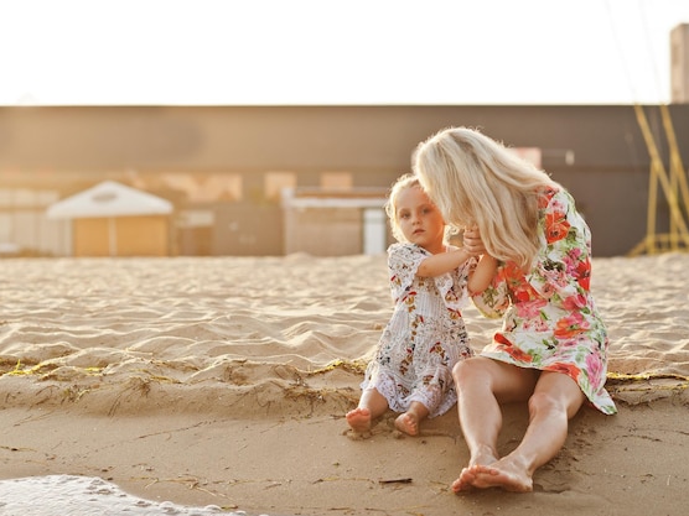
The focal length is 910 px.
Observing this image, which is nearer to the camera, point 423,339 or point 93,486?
point 93,486

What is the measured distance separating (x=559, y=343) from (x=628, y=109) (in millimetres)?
21976

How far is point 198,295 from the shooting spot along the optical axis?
658 centimetres

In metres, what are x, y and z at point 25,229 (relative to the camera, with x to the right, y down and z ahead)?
(-7.63, -0.68, 21.67)

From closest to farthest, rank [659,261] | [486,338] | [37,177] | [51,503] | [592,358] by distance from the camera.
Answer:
1. [51,503]
2. [592,358]
3. [486,338]
4. [659,261]
5. [37,177]

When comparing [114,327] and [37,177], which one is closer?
[114,327]

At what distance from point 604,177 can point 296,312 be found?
19.4m

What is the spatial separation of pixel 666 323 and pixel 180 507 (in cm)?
307

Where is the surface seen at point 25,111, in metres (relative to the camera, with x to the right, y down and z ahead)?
(-8.19, -3.76, 23.26)

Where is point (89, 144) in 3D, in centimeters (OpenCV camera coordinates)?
(-655, -293, 2333)

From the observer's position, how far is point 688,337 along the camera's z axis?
4.17m

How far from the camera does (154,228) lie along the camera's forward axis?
1910 centimetres

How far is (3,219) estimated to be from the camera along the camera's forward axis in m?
21.7

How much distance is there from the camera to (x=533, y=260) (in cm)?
282

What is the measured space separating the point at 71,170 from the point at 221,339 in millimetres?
20313

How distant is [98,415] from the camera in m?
3.12

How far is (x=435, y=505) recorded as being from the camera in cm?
232

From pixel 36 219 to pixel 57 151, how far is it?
2375 millimetres

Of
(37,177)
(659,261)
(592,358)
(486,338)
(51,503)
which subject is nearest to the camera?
(51,503)

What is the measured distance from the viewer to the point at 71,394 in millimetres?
3231

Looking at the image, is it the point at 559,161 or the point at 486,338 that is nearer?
the point at 486,338

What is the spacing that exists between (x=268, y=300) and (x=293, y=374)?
9.32 ft

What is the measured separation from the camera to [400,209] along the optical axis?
2.95 meters
